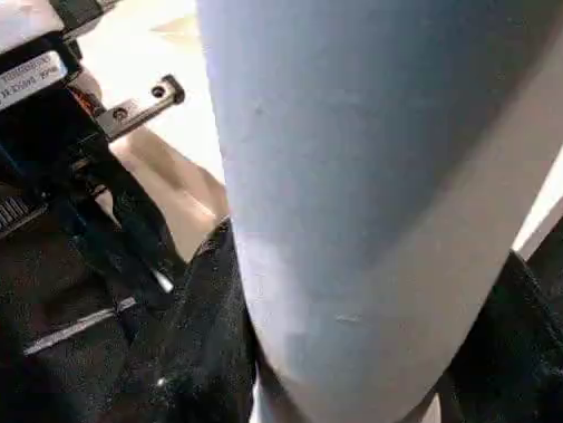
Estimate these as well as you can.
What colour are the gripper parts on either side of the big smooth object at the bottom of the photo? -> Black
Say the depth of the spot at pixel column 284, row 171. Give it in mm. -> 51
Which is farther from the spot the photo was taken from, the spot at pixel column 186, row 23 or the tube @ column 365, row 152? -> spot at pixel column 186, row 23
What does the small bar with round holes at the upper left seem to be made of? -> It seems to be made of metal.
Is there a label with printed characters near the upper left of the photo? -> Yes, there is
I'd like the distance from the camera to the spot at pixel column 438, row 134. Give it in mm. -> 45
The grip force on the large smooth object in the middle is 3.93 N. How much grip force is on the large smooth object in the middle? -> 3.93 N
